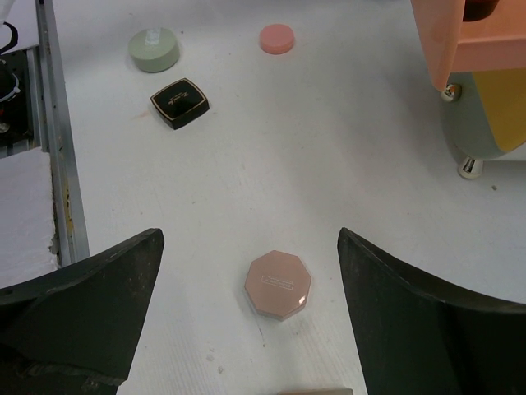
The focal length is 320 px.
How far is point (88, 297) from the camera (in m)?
0.089
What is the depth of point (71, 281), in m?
0.086
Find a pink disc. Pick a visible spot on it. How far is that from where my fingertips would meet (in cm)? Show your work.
Where the fingertips would meet: pixel (249, 238), depth ~ 14.9 cm
Pink disc: pixel (276, 37), depth ~ 51.2 cm
Forward = object depth - fingertip depth = 51.2 - 14.9 = 36.3 cm
Right of the fingertips ~ 2.8 cm
Down from the fingertips ~ -28.0 cm
Total distance = sqrt(forward**2 + right**2 + down**2) = sqrt(36.3**2 + 2.8**2 + (-28.0)**2) = 45.9 cm
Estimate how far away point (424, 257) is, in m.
0.354
